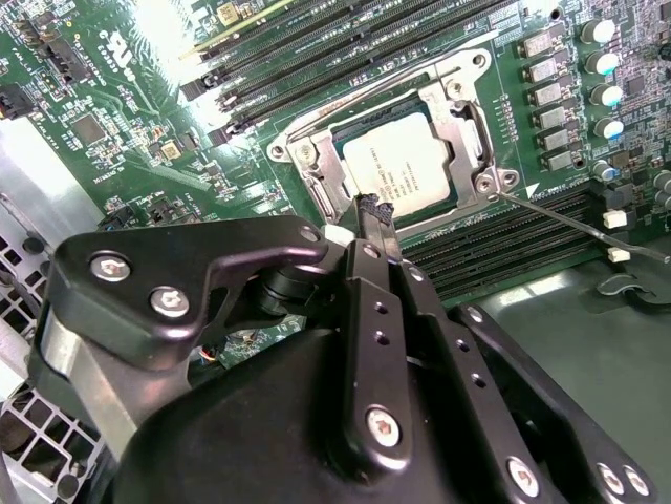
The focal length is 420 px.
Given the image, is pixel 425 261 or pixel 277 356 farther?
pixel 425 261

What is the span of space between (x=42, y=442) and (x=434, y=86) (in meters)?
0.247

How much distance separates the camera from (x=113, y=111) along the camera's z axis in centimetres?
18.3

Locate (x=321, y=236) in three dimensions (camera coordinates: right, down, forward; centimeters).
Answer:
(-0.4, -0.4, 11.6)

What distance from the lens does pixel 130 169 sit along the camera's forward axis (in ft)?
0.644

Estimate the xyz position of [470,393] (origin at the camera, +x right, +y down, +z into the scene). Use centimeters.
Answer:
(2.6, 2.7, 7.9)

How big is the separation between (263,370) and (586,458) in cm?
6.5

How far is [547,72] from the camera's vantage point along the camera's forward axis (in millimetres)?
166

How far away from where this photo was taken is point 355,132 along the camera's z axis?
7.11 inches

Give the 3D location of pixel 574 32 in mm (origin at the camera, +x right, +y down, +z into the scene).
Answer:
(96, -87, 164)

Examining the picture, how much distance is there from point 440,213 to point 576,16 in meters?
0.095

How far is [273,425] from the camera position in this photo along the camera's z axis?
64 mm

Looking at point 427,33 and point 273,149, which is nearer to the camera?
point 427,33

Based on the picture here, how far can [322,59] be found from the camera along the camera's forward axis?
16.8 centimetres

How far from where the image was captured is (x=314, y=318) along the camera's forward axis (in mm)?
113

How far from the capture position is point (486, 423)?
0.073 m

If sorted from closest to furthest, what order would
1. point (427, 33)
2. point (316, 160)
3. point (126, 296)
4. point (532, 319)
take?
point (126, 296)
point (427, 33)
point (316, 160)
point (532, 319)

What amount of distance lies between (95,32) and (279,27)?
0.075 metres

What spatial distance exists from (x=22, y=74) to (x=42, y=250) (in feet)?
0.338

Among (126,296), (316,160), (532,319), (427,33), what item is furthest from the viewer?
(532,319)

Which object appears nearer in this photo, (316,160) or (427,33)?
(427,33)

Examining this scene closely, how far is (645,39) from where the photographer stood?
166 mm

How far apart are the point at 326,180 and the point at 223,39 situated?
71 mm
